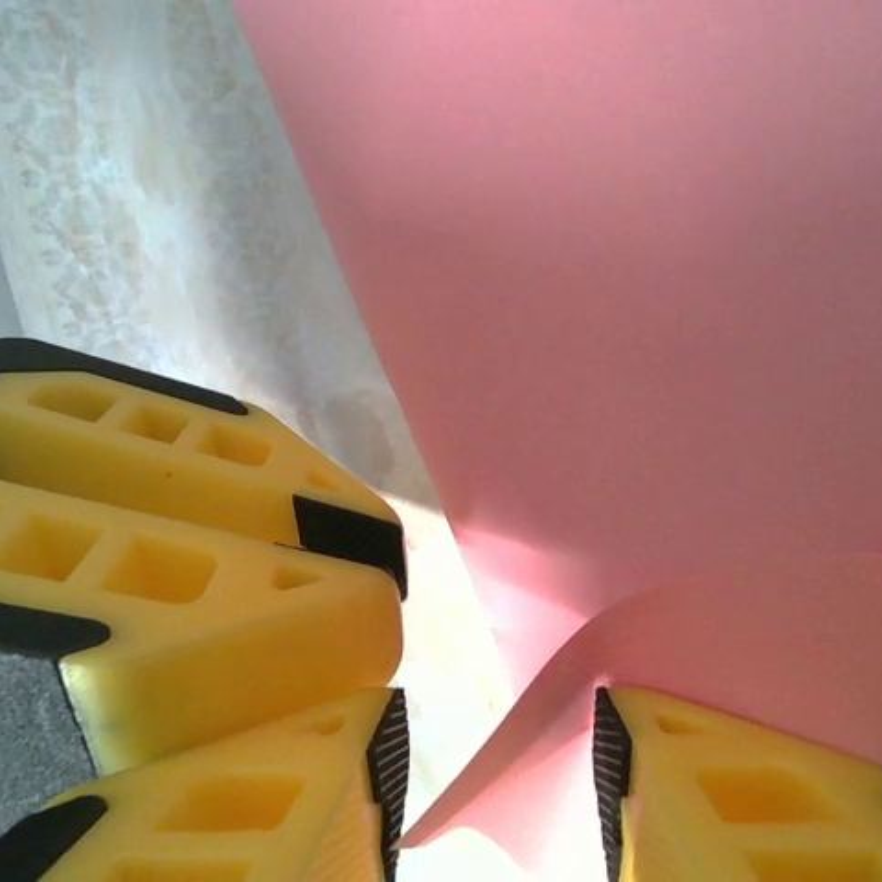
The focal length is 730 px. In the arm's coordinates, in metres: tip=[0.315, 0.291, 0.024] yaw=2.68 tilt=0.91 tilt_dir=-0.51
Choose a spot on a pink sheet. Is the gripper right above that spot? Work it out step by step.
Pink sheet: at (715, 276)
Where the gripper would land: (567, 683)
Gap right in the picture ≈ 0.015 m
Gap up in the picture ≈ 0.058 m
Picture right, in the arm's axes = (cos(yaw), sin(yaw)) = (cos(2.68), sin(2.68)) = (-0.895, 0.445)
Picture up, in the arm's axes = (-sin(yaw), cos(yaw)) = (-0.445, -0.895)
Move = gap right × picture right + gap up × picture up = 0.015 × (-0.895, 0.445) + 0.058 × (-0.445, -0.895) = (-0.039, -0.045) m
Goal = tip + move = (0.315, 0.291) + (-0.039, -0.045) = (0.276, 0.246) m
Length of the move = √((-0.039)² + (-0.045)²) = 0.060 m
Lined up (within 0.02 m)? 0.060 ≥ 0.02, so no
